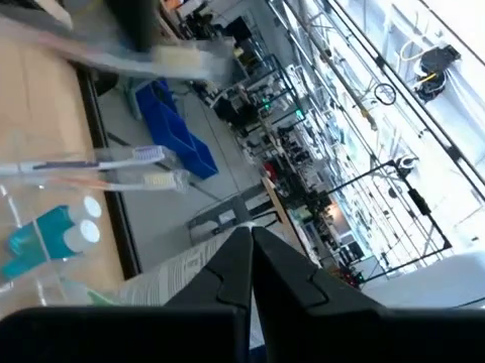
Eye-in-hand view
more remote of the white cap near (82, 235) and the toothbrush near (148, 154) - the toothbrush
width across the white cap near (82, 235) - 2.8 centimeters
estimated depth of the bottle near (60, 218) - 29.6 centimeters
